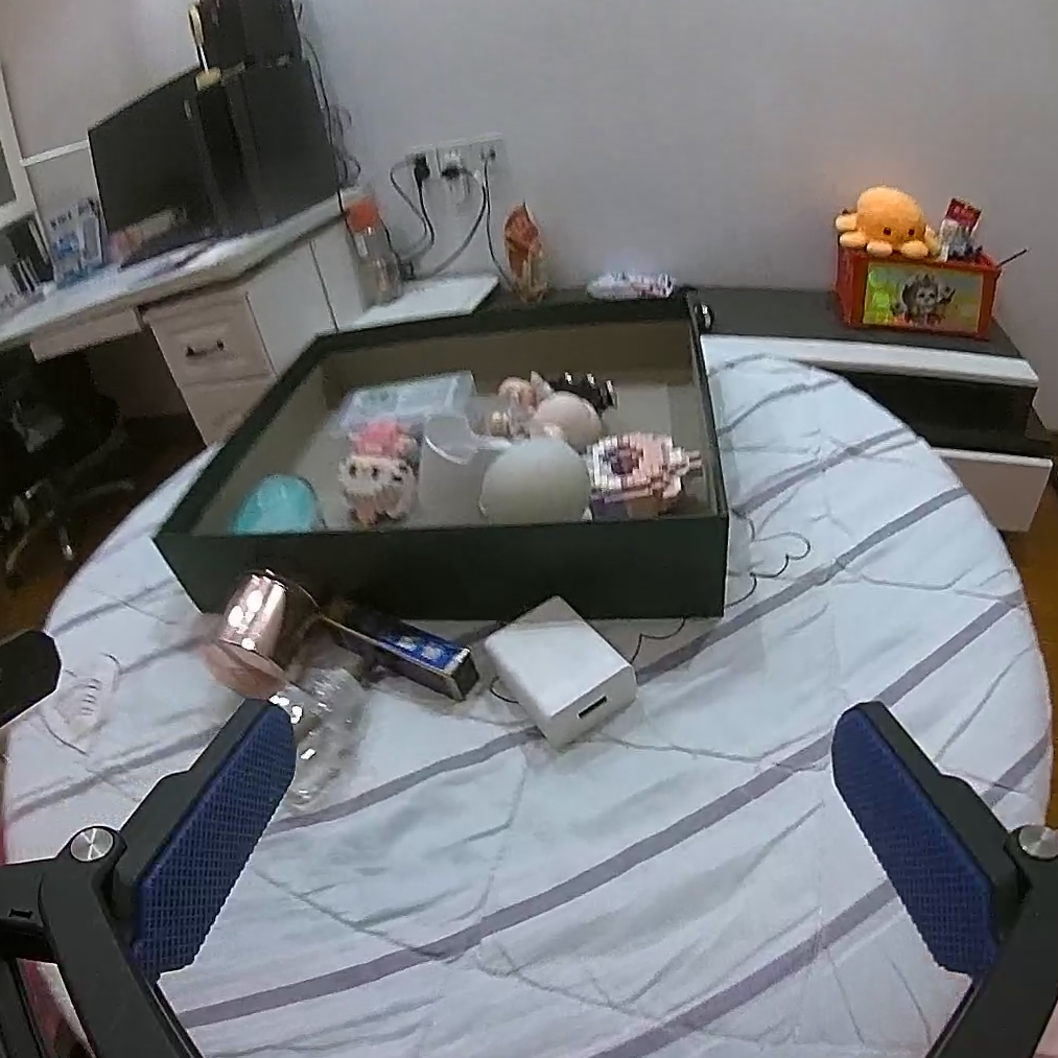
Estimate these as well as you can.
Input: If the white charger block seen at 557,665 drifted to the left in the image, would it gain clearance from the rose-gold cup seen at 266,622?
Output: no
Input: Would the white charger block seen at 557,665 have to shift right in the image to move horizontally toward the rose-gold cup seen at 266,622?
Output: no
